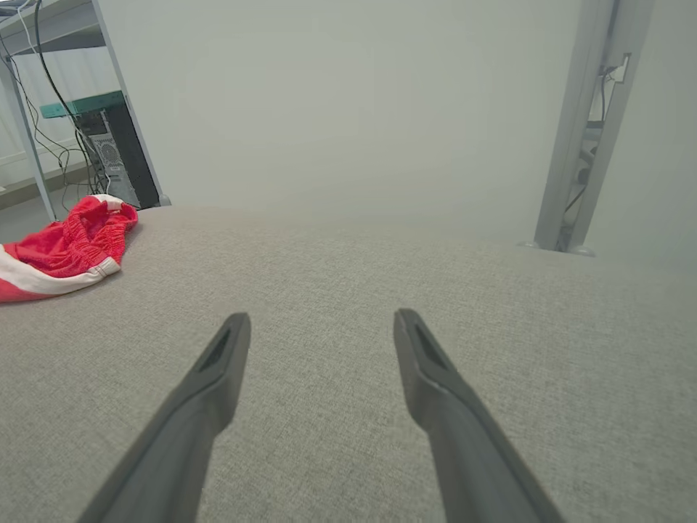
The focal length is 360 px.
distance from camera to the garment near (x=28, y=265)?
About 0.289 meters
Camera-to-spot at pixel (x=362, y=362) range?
About 0.200 meters
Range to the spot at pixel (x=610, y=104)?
About 0.490 meters
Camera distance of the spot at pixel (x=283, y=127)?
About 0.731 meters
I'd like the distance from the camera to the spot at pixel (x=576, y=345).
About 0.206 meters
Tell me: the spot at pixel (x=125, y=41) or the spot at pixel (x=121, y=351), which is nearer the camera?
The spot at pixel (x=121, y=351)
